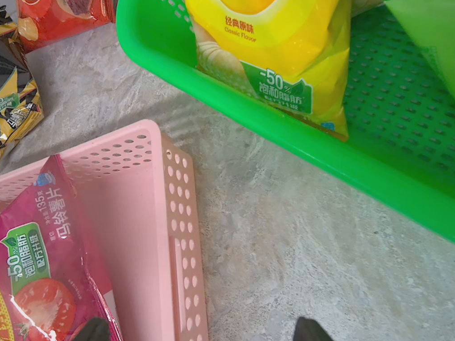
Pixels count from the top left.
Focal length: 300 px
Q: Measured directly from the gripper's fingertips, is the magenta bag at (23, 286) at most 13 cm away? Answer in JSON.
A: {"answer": false}
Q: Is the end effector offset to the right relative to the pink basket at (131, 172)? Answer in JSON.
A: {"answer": true}
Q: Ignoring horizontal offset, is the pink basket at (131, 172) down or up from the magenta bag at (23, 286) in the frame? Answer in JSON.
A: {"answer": "up"}
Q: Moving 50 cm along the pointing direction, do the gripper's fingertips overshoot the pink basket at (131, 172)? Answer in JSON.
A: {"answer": true}
